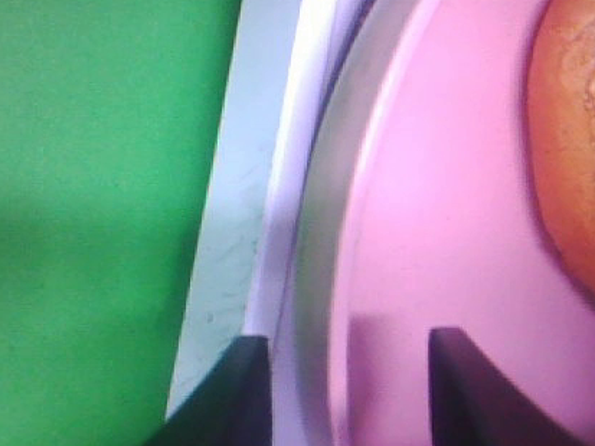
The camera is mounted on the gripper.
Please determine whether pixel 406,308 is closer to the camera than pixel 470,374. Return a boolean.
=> False
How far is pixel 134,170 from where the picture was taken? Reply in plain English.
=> Looks like 17.5 cm.
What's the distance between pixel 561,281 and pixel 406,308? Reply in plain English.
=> ~5.7 cm
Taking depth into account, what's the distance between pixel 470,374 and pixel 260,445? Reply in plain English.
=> About 3.4 cm.
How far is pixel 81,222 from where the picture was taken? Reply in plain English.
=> It's 17.1 cm away.
